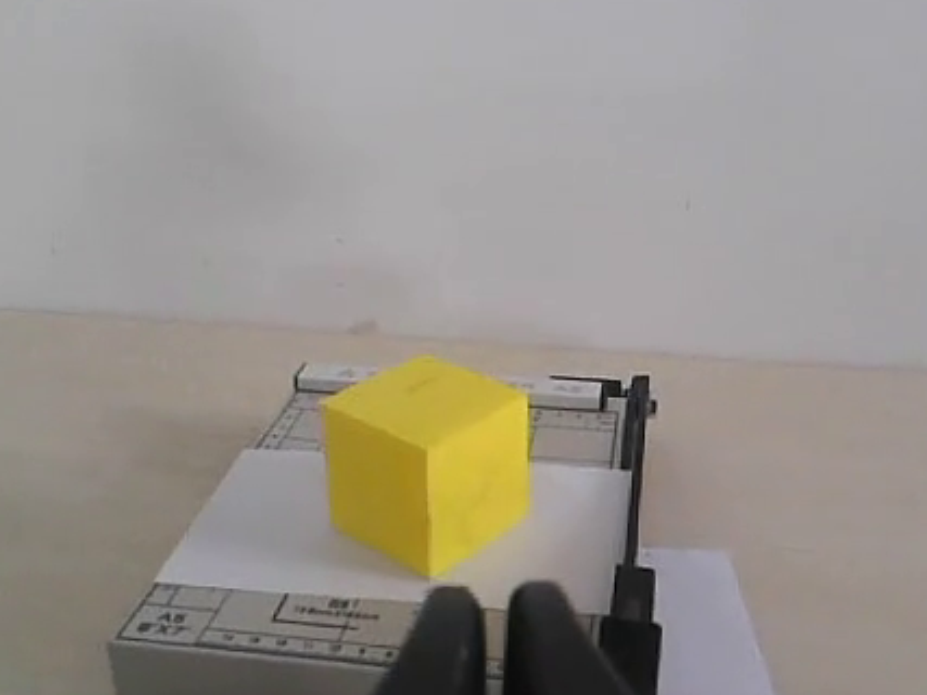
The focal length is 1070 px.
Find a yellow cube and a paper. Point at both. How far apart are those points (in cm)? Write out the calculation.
Yellow cube: pixel (428, 435), depth ≈ 40.1 cm
Paper: pixel (713, 674), depth ≈ 42.4 cm
Gap in the image plane ≈ 14.6 cm
Depth gap = 42.4 - 40.1 = 2.3 cm
Total distance = sqrt(gap in the image plane^2 + depth gap^2) = sqrt(14.6^2 + 2.3^2) = 14.8 cm
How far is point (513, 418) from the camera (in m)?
0.43
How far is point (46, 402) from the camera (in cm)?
65.1
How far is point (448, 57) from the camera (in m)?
0.63
